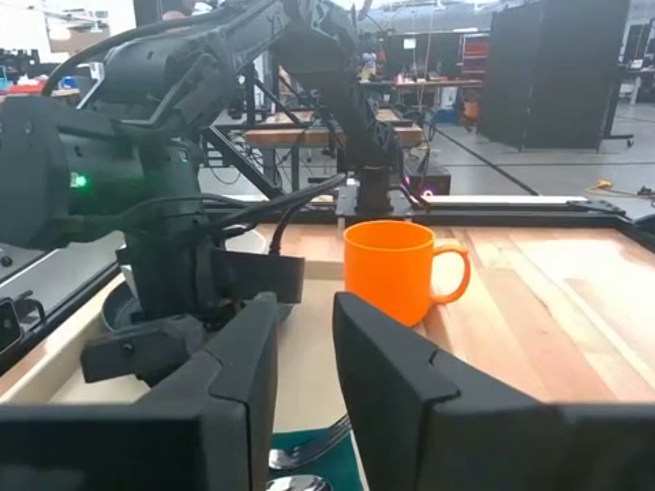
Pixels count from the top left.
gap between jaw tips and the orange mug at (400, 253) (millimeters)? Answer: about 304mm
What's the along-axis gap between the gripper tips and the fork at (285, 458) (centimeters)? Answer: about 12.3cm
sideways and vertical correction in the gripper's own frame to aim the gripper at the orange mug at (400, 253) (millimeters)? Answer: 106mm right / 90mm down
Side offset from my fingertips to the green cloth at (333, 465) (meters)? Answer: 0.030m right
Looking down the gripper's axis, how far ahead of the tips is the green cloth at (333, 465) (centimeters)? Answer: about 11.6cm
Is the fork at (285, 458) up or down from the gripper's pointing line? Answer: down
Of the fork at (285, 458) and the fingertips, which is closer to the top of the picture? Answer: the fingertips
